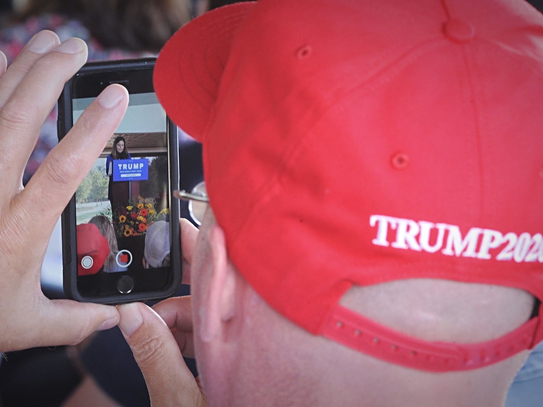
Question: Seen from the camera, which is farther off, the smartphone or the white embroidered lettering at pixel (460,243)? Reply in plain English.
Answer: The more distant is the smartphone.

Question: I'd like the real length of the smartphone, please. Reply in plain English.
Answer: 14.8 cm or so.

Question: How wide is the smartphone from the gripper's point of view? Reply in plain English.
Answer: 6.5 cm, roughly.

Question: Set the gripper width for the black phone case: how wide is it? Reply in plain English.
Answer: About 6.6 cm, judging by the image.

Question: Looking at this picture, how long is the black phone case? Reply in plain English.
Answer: My estimate is 14.6 cm.

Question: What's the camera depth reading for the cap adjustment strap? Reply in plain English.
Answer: Roughly 35.3 cm.

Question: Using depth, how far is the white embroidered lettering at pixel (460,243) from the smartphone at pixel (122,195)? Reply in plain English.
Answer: My estimate is 21.8 cm.

